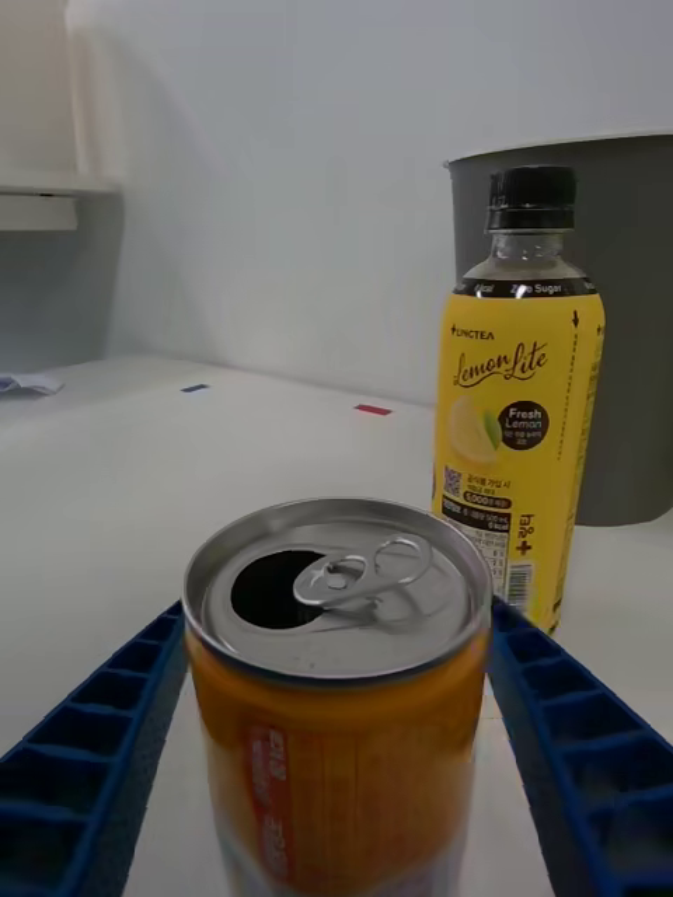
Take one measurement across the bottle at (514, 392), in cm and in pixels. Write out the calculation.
Actual span ≈ 5.9 cm
Opposite edges: (439, 381), (592, 404)
Span in the image = √((592 − 439)² + (404 − 381)²) = 155 px
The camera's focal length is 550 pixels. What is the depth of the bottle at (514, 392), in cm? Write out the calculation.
Distance = focal length × actual span / span in the image = 550 × 5.9 / 155 = 20.9 cm
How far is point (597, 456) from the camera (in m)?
0.342
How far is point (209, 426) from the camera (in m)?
0.569
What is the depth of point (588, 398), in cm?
21.0
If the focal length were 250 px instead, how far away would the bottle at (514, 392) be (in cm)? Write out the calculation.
Distance = focal length × actual span / span in the image = 250 × 5.9 / 155 = 9.5 cm
